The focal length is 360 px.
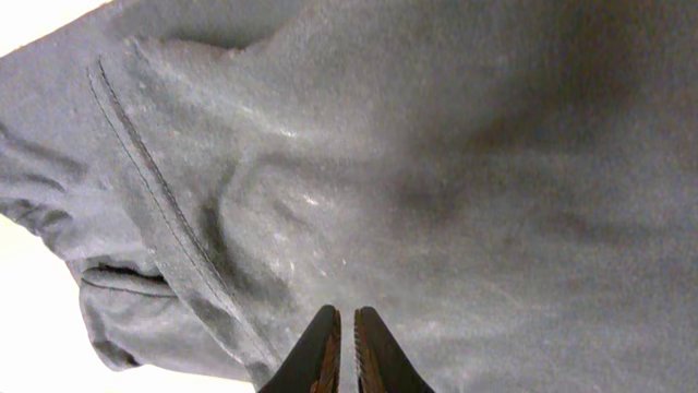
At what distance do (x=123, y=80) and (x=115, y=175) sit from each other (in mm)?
62

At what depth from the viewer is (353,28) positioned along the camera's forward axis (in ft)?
0.424

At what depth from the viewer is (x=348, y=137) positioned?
0.149 meters

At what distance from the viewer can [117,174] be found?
0.687 feet

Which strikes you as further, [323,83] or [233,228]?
[233,228]

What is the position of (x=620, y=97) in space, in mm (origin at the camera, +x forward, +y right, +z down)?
(110, 87, -31)

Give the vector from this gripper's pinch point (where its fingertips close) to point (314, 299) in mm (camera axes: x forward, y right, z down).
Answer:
(105, -17, 24)

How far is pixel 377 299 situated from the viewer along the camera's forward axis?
18.4cm

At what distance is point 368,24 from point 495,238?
0.324 ft

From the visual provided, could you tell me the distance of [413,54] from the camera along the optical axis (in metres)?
0.127

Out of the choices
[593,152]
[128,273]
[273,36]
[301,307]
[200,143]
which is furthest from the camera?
[128,273]

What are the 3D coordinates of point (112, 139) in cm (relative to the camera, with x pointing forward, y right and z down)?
(19.8, -13.2, -3.1)

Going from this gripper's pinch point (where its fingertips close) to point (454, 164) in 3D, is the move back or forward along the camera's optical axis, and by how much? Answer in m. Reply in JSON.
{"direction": "forward", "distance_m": 0.044}

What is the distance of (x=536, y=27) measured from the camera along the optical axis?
0.361 ft

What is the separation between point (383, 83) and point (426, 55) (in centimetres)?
1.9

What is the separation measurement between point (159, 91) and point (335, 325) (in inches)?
5.92

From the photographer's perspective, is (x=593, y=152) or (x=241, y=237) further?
(x=241, y=237)

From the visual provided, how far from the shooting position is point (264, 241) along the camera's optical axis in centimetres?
19.3

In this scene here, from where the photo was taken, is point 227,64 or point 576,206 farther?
point 227,64

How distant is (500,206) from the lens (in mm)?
141

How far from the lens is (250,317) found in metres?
0.218

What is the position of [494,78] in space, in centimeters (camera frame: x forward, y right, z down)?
(12.1, 5.1, -4.0)

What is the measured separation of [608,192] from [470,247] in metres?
0.054

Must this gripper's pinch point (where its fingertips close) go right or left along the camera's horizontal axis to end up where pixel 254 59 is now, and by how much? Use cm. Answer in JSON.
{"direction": "left", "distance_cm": 3.8}

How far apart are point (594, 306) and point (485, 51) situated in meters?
0.114

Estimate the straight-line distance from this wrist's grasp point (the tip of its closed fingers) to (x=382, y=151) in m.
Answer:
0.076

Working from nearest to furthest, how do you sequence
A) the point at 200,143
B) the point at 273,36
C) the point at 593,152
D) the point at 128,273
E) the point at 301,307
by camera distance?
1. the point at 593,152
2. the point at 273,36
3. the point at 200,143
4. the point at 301,307
5. the point at 128,273
